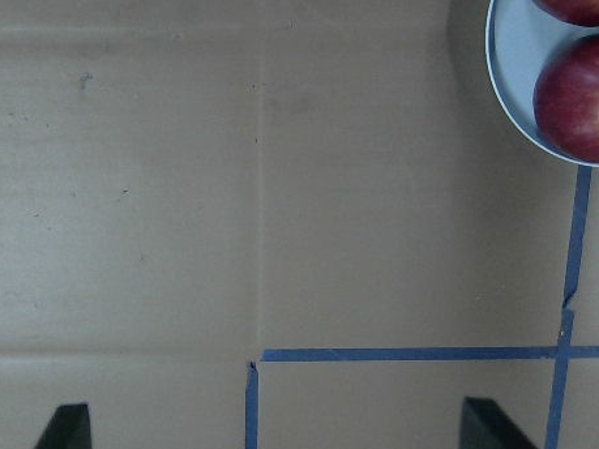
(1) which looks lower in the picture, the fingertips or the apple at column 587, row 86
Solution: the fingertips
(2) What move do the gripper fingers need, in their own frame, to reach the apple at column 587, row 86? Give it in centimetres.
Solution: 20.0 centimeters right; 10.0 centimeters up; 21.0 centimeters forward
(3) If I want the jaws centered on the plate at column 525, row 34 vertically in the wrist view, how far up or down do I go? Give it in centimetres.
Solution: 13.8 centimeters up
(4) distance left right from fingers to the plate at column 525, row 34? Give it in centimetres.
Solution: 18.6 centimeters right
